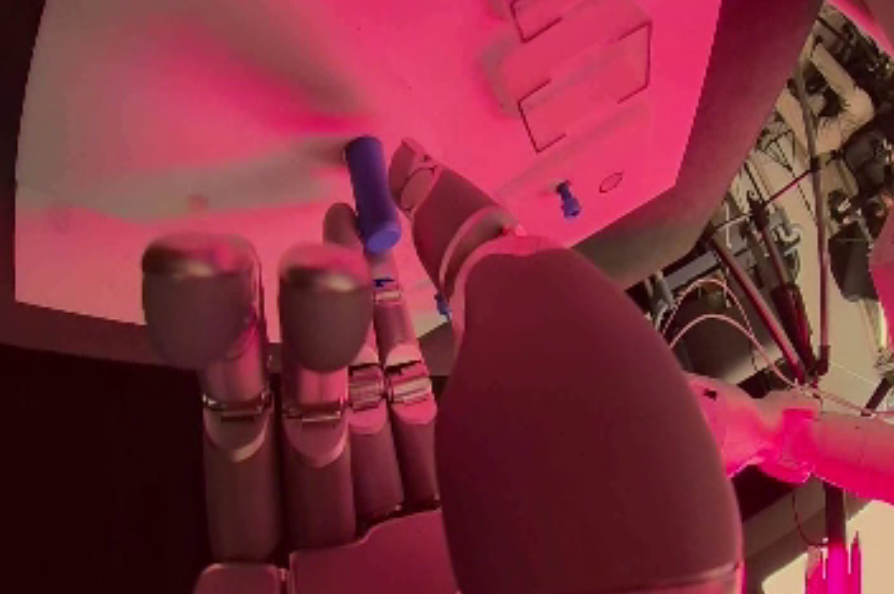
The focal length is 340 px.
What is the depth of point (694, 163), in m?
0.29
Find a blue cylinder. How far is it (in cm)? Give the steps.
Pixel: (369, 171)
Opposite edges: (359, 138), (384, 249)
Size in the image = sqrt((384 - 359)^2 + (249 - 138)^2) = 114 px
Real size: about 4.1 cm
Depth = focal length * real size / size in the image = 340 * 4.1 / 114 = 12.2 cm
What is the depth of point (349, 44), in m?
0.10
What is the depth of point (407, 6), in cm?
10.0
